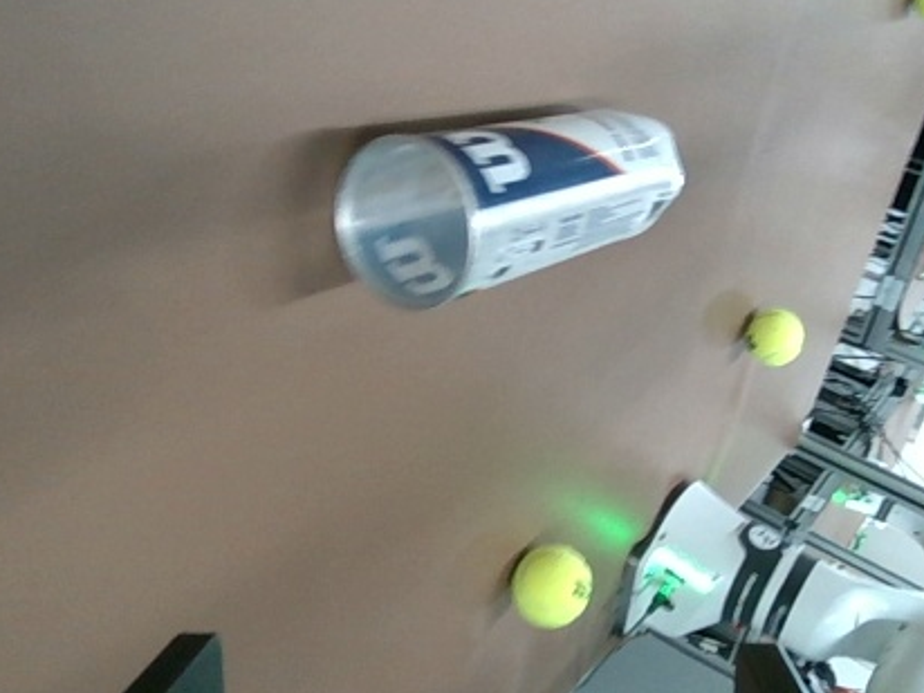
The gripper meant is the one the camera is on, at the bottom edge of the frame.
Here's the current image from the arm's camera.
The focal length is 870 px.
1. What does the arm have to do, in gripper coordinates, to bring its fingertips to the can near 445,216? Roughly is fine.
The gripper should go 3 cm left, 11 cm up and 22 cm forward.
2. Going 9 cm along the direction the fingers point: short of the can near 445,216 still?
Yes
